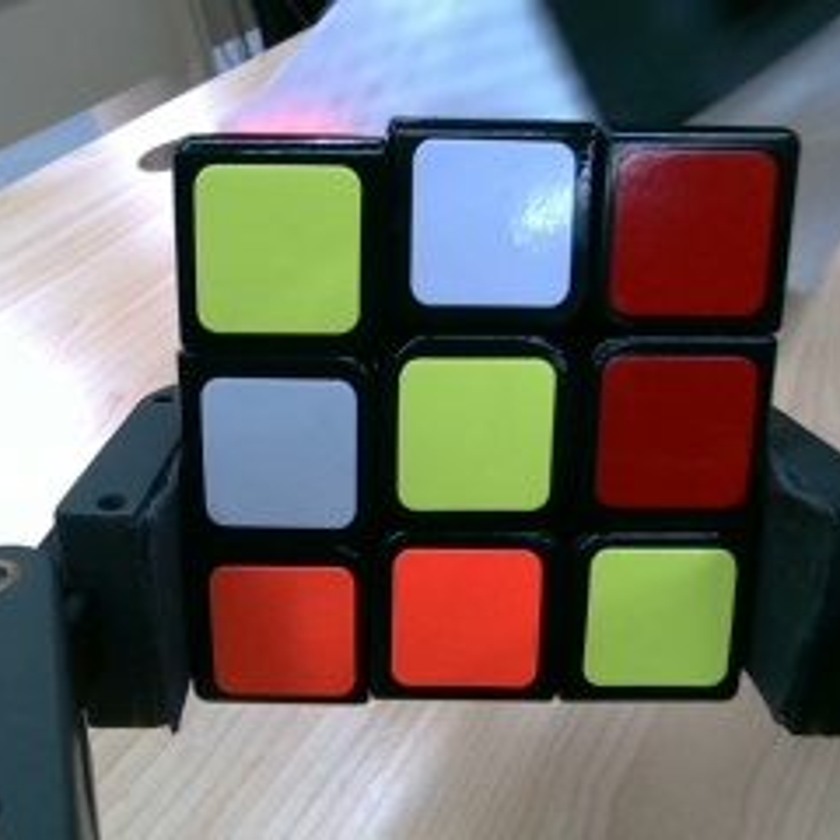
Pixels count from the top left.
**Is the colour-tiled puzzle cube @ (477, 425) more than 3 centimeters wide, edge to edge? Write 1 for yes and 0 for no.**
1

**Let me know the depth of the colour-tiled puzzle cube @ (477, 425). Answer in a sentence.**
Measured from the camera, the colour-tiled puzzle cube @ (477, 425) is 8.0 centimeters away.

